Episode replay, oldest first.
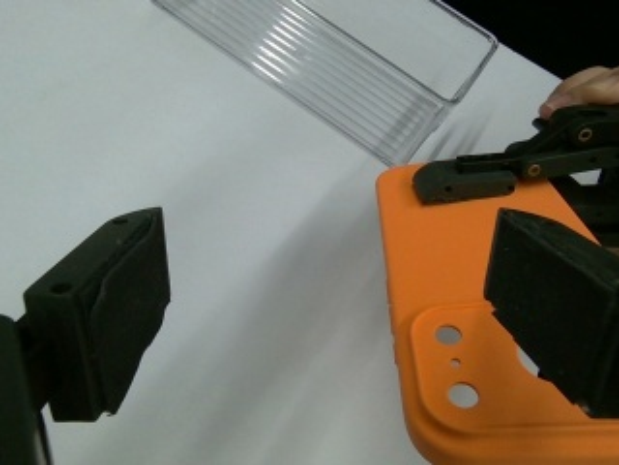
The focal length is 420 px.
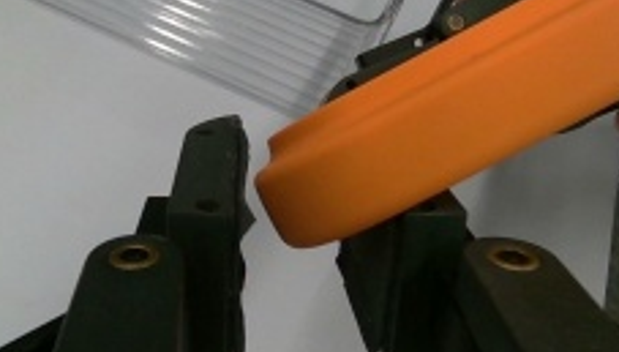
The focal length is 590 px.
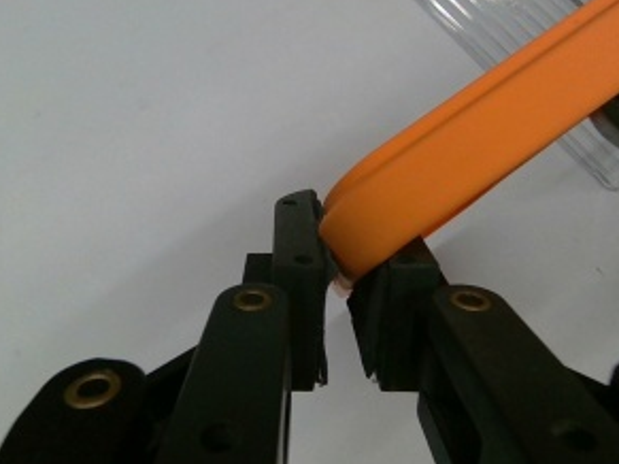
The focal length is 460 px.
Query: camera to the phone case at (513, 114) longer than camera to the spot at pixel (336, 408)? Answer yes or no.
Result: no
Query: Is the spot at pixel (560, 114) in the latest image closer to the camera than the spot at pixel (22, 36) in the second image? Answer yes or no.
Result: yes
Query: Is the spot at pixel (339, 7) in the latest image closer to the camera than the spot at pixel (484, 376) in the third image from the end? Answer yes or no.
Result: no
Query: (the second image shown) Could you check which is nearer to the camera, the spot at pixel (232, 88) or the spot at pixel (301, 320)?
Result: the spot at pixel (301, 320)
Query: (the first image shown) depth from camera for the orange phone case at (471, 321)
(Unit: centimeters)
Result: 13.0 centimeters
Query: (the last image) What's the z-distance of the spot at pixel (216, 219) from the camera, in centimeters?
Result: 25.9 centimeters
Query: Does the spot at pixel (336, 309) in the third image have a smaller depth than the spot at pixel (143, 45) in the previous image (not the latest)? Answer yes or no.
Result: yes
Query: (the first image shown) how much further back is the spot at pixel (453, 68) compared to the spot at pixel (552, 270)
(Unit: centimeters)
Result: 32.8 centimeters
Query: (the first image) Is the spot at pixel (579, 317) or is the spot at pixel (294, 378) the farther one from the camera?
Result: the spot at pixel (294, 378)
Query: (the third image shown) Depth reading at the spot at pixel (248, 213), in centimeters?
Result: 26.0 centimeters
